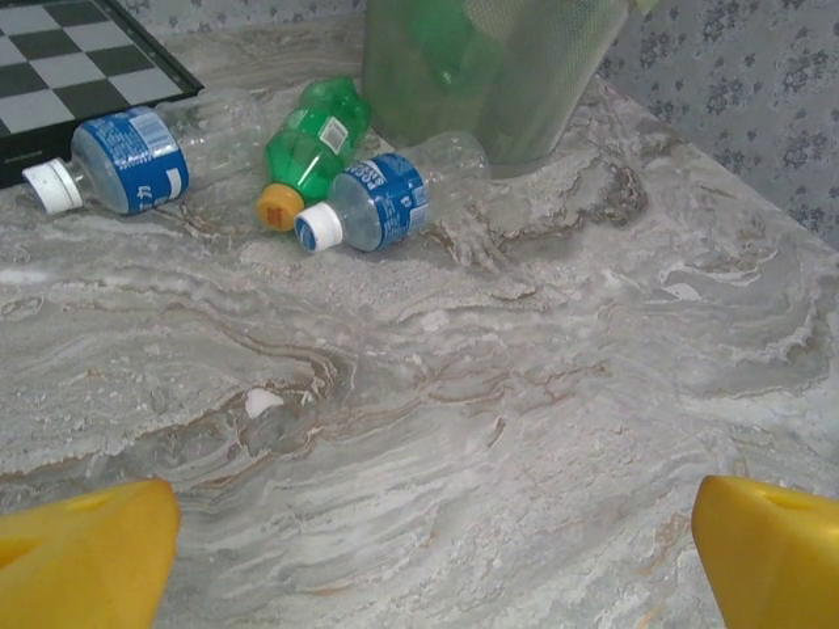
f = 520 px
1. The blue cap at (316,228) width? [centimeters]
3.2cm
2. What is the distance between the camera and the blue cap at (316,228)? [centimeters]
34.5cm
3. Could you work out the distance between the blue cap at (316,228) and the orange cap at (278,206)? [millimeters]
33mm
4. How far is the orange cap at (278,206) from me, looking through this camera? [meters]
0.352m
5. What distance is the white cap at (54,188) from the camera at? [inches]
12.6in
